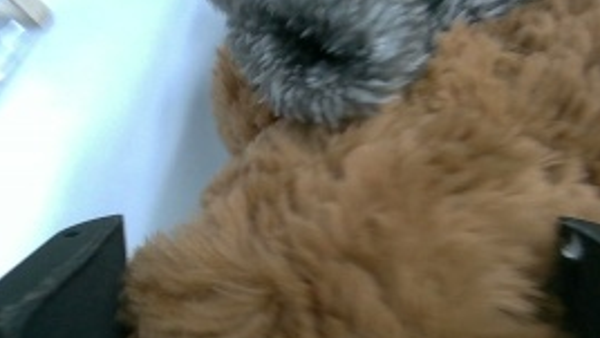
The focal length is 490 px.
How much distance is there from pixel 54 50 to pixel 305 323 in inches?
7.98

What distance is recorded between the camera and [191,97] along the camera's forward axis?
9.09 inches

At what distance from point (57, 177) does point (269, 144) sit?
0.125 m

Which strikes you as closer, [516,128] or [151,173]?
[516,128]

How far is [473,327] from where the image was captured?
3.77 inches

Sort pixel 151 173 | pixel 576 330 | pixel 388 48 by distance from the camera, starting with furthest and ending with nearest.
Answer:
pixel 151 173, pixel 388 48, pixel 576 330

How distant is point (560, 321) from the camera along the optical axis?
87 millimetres

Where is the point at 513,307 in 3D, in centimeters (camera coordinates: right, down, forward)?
(4.0, 2.6, 8.9)

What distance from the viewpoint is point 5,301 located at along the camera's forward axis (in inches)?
2.42

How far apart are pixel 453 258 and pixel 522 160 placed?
26mm

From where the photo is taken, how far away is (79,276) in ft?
0.239

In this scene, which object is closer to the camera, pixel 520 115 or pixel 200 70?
pixel 520 115

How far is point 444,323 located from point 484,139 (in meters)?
0.044

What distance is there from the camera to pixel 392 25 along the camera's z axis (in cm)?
11.3

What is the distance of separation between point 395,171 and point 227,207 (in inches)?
1.50

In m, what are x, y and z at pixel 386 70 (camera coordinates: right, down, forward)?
(0.020, -0.022, 0.114)

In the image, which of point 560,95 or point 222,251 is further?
point 560,95

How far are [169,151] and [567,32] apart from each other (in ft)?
0.515

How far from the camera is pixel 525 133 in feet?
0.374

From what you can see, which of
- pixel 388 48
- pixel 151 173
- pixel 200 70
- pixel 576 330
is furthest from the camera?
pixel 200 70

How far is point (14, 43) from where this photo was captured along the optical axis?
234 mm

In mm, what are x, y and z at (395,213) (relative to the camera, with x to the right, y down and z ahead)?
(21, 10, 105)

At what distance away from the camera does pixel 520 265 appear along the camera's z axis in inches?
3.51
